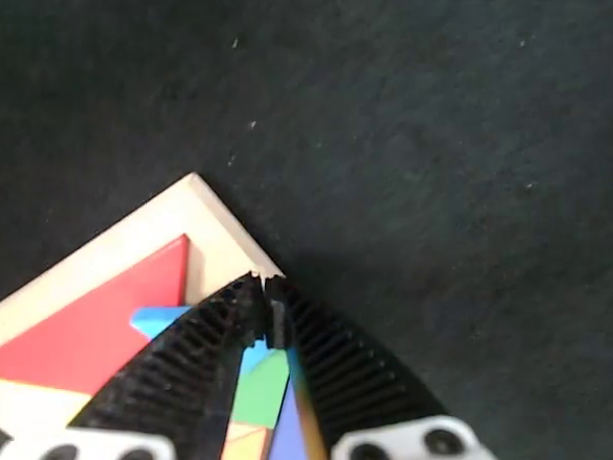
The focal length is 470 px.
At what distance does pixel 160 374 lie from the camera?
0.093m

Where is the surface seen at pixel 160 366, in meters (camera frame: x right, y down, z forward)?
(-0.030, 0.028, 0.095)

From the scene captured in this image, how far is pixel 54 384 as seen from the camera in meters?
0.160

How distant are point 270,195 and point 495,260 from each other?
68 millimetres

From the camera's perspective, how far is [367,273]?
0.468ft

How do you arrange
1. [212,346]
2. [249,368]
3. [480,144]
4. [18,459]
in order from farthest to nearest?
[249,368] > [480,144] > [212,346] > [18,459]

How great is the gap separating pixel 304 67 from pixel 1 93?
0.249 feet

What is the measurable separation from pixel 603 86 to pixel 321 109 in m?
0.068

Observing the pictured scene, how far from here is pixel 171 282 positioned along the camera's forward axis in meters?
0.138

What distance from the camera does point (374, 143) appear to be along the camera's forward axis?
4.85 inches

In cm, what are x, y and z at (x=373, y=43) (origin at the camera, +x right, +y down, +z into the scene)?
(1.6, -4.4, 11.2)

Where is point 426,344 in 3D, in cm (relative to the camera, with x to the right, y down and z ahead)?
(3.9, 3.7, 15.6)

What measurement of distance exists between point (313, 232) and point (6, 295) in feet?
0.322

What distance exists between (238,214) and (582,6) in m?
0.097

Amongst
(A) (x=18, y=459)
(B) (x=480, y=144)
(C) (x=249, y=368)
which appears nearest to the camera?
(A) (x=18, y=459)

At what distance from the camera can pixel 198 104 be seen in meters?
0.118

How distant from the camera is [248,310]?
0.119m

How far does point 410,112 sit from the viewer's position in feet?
0.392

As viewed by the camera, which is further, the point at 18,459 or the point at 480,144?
the point at 480,144

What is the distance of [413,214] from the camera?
133 mm

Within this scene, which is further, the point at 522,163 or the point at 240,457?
the point at 240,457

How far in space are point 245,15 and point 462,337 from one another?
0.377 ft

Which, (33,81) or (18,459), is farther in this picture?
(33,81)
